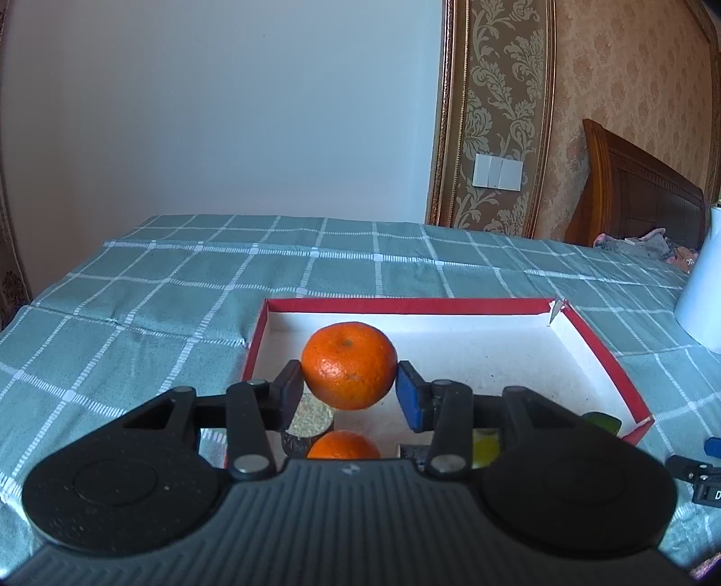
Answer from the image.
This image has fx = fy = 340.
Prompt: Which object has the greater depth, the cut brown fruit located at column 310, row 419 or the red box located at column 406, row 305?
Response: The red box.

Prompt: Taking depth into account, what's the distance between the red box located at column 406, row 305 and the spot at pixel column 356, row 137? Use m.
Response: Around 0.571 metres.

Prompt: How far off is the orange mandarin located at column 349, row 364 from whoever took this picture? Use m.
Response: Around 0.130 metres.

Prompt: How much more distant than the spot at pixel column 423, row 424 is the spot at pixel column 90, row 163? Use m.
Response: Around 0.513 metres.

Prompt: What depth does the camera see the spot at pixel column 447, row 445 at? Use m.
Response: Around 0.067 metres.

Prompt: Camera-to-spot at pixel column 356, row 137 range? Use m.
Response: Around 0.743 metres.

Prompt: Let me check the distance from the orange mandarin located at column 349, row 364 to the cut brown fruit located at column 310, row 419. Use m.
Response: Around 0.072 metres.

